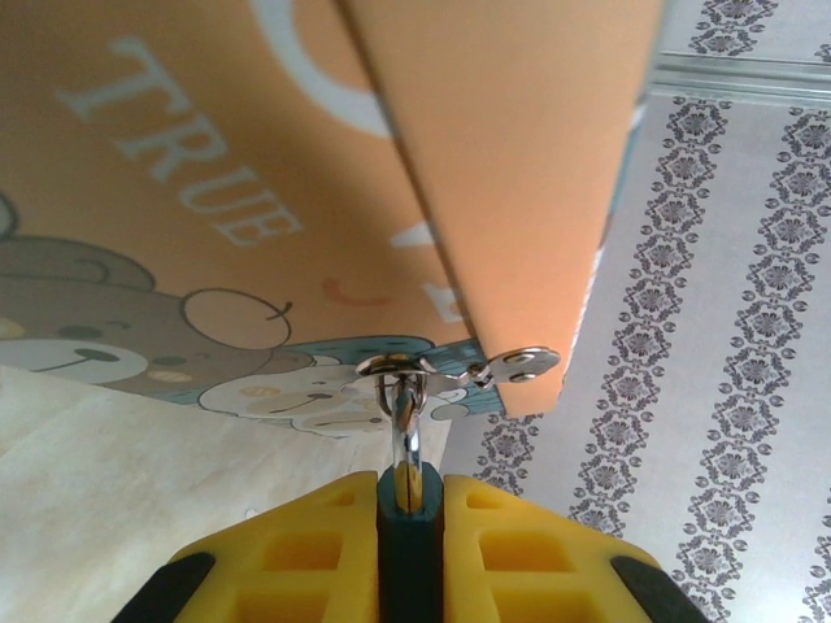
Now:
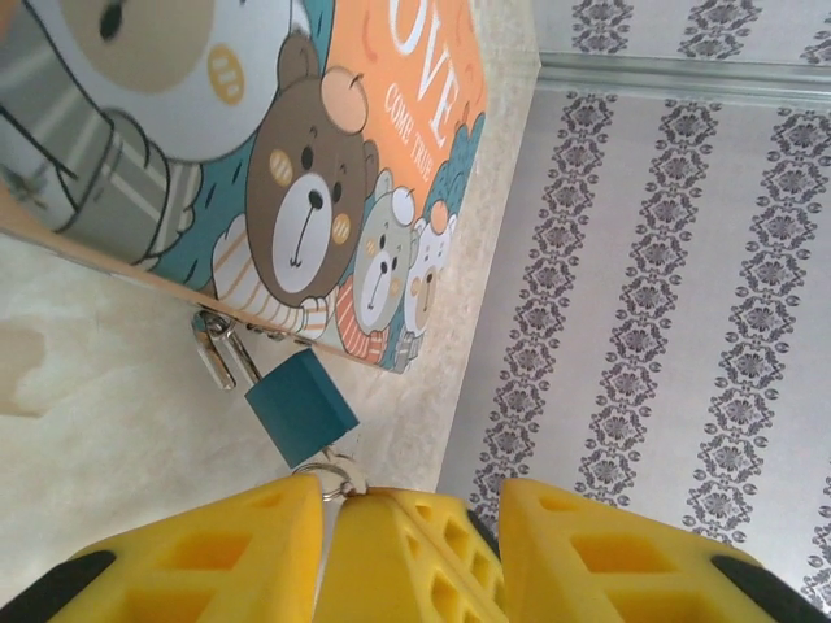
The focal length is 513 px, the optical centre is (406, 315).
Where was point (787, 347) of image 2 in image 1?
[794, 353]
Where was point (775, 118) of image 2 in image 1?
[787, 118]
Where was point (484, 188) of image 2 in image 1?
hidden
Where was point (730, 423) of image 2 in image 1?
[733, 430]
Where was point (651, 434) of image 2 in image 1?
[652, 439]
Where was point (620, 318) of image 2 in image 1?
[623, 321]
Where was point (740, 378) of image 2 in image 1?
[745, 384]
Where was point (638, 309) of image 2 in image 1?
[641, 312]
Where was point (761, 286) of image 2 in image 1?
[768, 290]
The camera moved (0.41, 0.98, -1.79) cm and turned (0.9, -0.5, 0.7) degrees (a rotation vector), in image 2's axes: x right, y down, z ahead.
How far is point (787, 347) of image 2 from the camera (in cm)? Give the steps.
Match in image 1: (794, 353)
Lens distortion: small
Without the rotation = (794, 353) rotated by (-0.9, 0.5, -0.7) degrees = (802, 357)
Shift in x = 802 - 787 = 15 px
Pixels from centre = 802 - 406 = 396 px
Depth = (focal length × move right - pixels from centre × move ahead) / shift = (513 × 0.41 - 396 × (-1.79)) / 15 = (210.33 - (-708.84)) / 15 = 919.17 / 15 = 61.3 cm
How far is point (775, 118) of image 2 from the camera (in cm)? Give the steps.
Match in image 1: (787, 118)
Lens distortion: small
Without the rotation = (787, 118) rotated by (-0.9, 0.5, -0.7) degrees = (789, 121)
Shift in x = 789 - 775 = 14 px
Pixels from centre = 789 - 406 = 383 px
Depth = (focal length × move right - pixels from centre × move ahead) / shift = (513 × 0.41 - 383 × (-1.79)) / 14 = (210.33 - (-685.57)) / 14 = 895.9 / 14 = 64.0 cm
